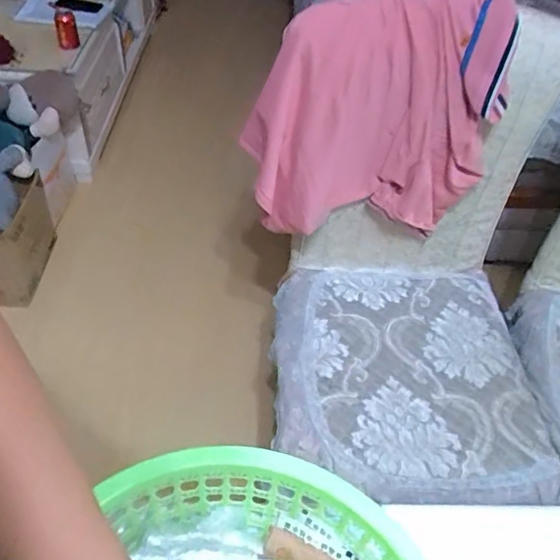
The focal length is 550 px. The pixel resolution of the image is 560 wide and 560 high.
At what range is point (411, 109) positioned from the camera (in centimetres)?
94.0

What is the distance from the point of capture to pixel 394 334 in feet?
3.464

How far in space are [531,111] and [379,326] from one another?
1.509 ft

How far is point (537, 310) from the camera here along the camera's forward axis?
3.713 ft

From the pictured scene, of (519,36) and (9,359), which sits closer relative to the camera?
(9,359)

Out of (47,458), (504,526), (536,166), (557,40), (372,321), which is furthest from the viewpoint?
(536,166)

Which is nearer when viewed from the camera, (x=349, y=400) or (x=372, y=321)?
(x=349, y=400)

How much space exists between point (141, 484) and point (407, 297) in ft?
2.578

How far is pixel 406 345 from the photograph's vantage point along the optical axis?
40.82 inches

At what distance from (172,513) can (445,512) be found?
272mm

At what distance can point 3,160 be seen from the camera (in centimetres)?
143.0

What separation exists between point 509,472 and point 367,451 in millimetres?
222

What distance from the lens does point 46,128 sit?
1536 mm

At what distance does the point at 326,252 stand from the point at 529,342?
441mm

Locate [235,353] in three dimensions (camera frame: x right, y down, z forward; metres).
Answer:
(-0.159, 0.257, 1.944)

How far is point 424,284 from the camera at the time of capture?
1141 mm

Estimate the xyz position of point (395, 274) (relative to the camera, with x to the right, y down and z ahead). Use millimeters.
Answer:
(239, -12, 1149)

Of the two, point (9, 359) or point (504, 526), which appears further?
point (504, 526)

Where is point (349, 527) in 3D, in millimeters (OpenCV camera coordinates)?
(55, 196, 446)

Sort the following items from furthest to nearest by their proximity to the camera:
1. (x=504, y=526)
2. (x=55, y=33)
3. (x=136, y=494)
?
1. (x=55, y=33)
2. (x=504, y=526)
3. (x=136, y=494)

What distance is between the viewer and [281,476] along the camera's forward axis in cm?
44.5

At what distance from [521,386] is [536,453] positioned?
0.440 feet

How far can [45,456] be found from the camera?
12.25 inches
